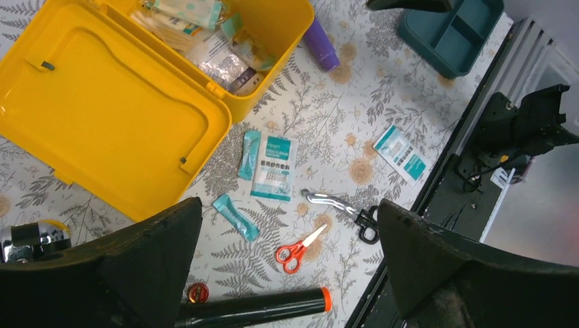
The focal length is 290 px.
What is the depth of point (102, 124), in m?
0.321
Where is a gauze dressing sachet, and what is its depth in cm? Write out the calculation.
Location: (274, 174)
Edges: (263, 197), (273, 135)
Span in pixels = sqrt((273 - 263)^2 + (197 - 135)^2) = 63 px
Actual span ≈ 9.4 cm
Depth = focal length * actual span / span in pixels = 290 * 9.4 / 63 = 43.3 cm
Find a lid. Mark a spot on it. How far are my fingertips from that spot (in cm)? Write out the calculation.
Where the fingertips would meet: at (286, 204), depth ≈ 14.9 cm
Lid: at (105, 112), depth ≈ 32.1 cm
Forward = object depth - fingertip depth = 32.1 - 14.9 = 17.2 cm
Right of the fingertips ≈ -20.3 cm
Down from the fingertips ≈ -7.9 cm
Straight-line distance = sqrt(forward^2 + right^2 + down^2) = sqrt(17.2^2 + (-20.3)^2 + (-7.9)^2) = 27.8 cm
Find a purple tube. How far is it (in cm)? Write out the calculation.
Location: (316, 39)
Edges: (310, 51), (329, 40)
Span in pixels = sqrt((329 - 310)^2 + (51 - 40)^2) = 22 px
Actual span ≈ 3.4 cm
Depth = focal length * actual span / span in pixels = 290 * 3.4 / 22 = 44.8 cm
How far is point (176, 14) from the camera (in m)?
0.390
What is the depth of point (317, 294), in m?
0.405
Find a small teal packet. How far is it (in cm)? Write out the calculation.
Location: (235, 218)
Edges: (218, 198), (255, 239)
Span in pixels = sqrt((255 - 218)^2 + (239 - 198)^2) = 55 px
Actual span ≈ 7.8 cm
Depth = focal length * actual span / span in pixels = 290 * 7.8 / 55 = 41.1 cm
